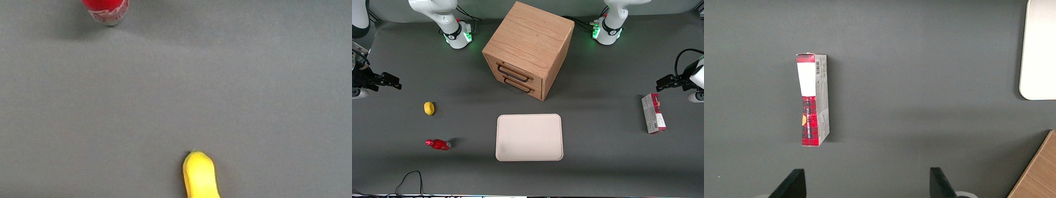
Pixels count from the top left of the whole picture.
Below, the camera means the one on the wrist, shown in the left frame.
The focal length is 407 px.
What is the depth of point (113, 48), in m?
0.545
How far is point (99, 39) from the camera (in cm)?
54.2
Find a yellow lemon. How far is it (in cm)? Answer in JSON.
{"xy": [201, 182], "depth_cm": 53.0}
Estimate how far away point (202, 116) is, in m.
0.561
